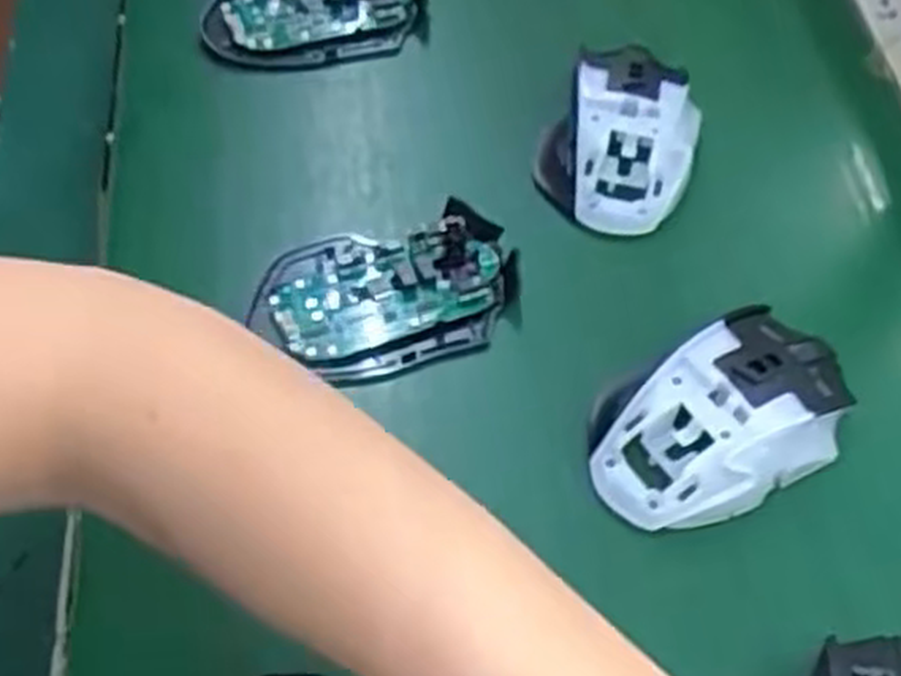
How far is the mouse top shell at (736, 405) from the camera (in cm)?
41.5
